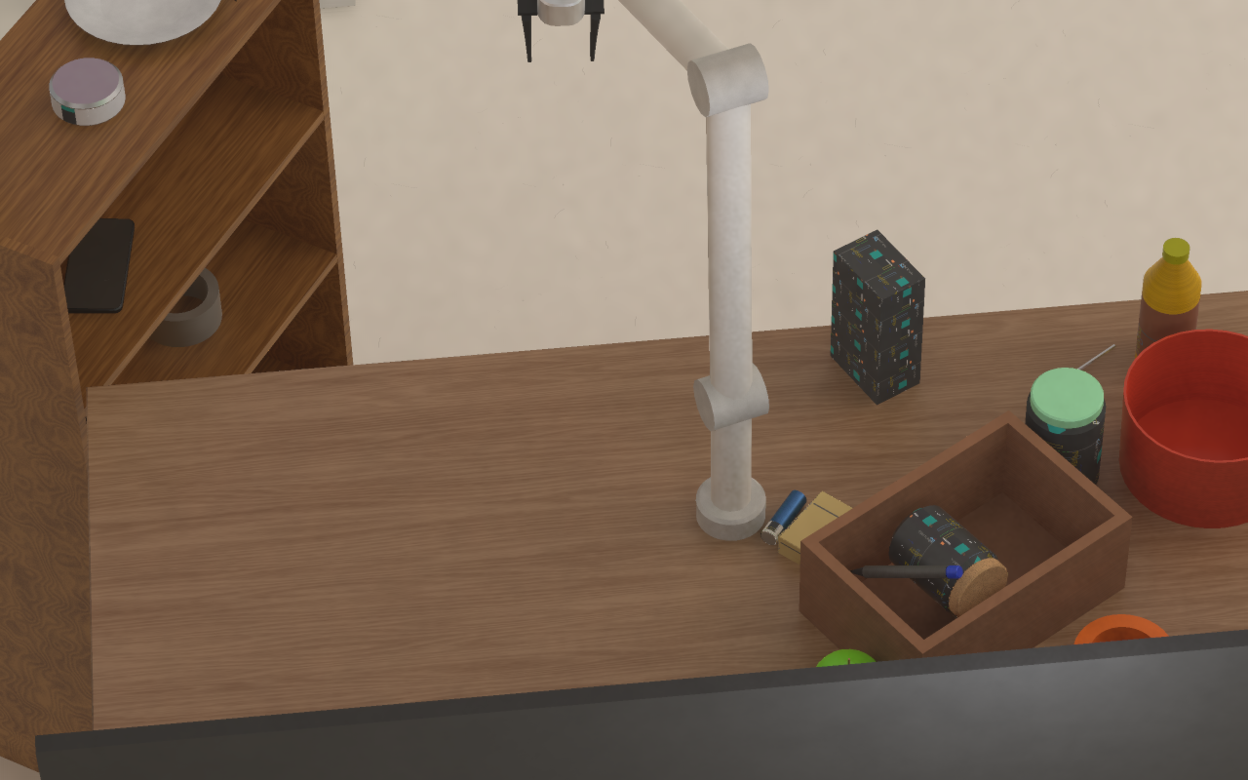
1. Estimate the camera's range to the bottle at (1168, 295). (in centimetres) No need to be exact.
478 cm.
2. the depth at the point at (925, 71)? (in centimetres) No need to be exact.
642 cm.
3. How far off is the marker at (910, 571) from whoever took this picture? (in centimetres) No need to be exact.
455 cm.
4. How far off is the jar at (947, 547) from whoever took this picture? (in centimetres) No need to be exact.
455 cm.
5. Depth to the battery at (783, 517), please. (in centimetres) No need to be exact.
472 cm.
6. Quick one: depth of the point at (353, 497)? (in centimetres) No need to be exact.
478 cm.
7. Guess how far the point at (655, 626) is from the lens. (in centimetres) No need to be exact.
465 cm.
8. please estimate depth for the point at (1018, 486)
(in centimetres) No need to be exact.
473 cm.
